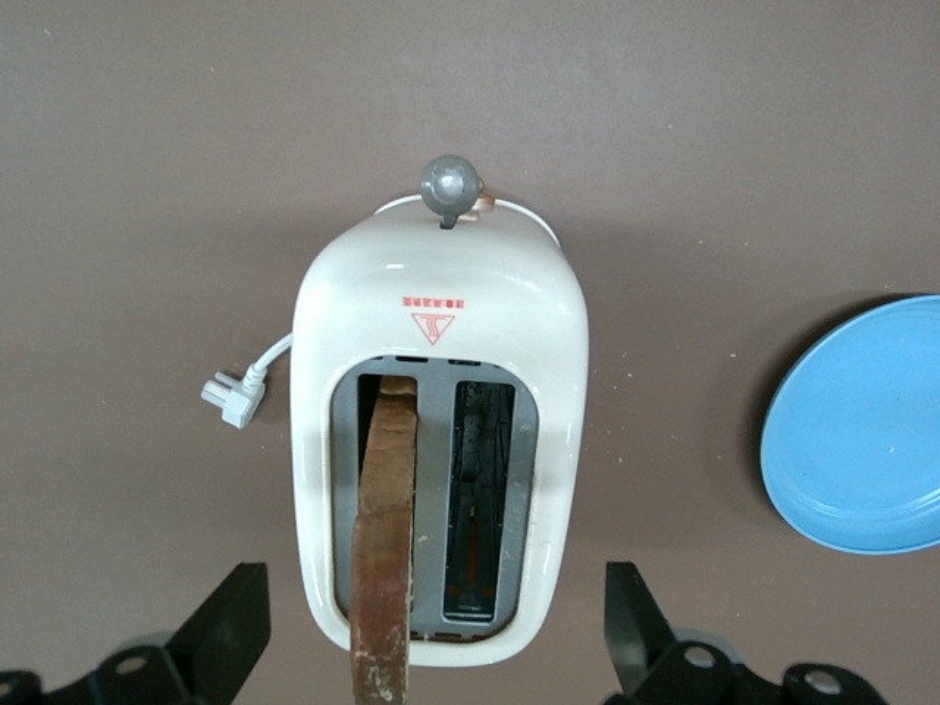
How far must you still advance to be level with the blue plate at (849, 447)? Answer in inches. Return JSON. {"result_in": 10}
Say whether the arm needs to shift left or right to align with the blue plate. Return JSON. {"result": "right"}
